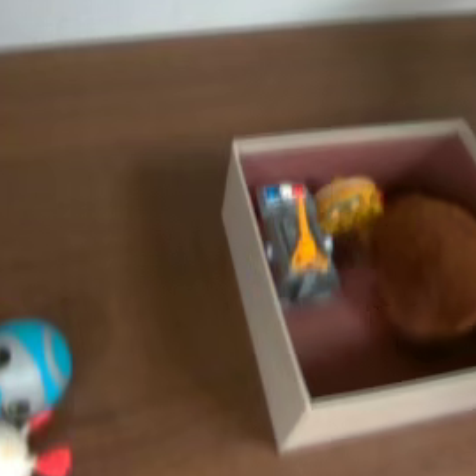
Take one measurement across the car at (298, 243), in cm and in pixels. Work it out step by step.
Actual size ≈ 8.4 cm
Opposite edges: (287, 183), (309, 301)
Size in the image = sqrt((309 - 287)^2 + (301 - 183)^2) = 120 px
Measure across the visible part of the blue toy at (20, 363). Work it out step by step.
Actual size ≈ 5.9 cm
Opposite edges: (20, 319), (20, 422)
Size in the image = 422 - 319 = 103 px
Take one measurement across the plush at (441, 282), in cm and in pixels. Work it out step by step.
Actual size ≈ 10.2 cm
Opposite edges: (387, 208), (475, 328)
Size in the image = sqrt((475 - 387)^2 + (328 - 208)^2) = 149 px
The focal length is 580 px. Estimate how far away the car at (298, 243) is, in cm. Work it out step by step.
Depth = focal length * actual size / size in the image = 580 * 8.4 / 120 = 40.6 cm
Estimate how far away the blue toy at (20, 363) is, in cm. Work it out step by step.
Depth = focal length * actual size / size in the image = 580 * 5.9 / 103 = 33.2 cm
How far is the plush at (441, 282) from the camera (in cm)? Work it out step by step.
Depth = focal length * actual size / size in the image = 580 * 10.2 / 149 = 39.7 cm
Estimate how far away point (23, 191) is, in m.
0.480
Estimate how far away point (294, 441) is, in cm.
35.0
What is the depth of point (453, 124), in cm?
45.5
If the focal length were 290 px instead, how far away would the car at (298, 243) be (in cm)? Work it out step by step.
Depth = focal length * actual size / size in the image = 290 * 8.4 / 120 = 20.3 cm
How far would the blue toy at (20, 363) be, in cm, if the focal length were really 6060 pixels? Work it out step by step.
Depth = focal length * actual size / size in the image = 6060 * 5.9 / 103 = 347.1 cm
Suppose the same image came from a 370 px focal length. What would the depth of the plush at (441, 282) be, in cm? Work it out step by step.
Depth = focal length * actual size / size in the image = 370 * 10.2 / 149 = 25.3 cm
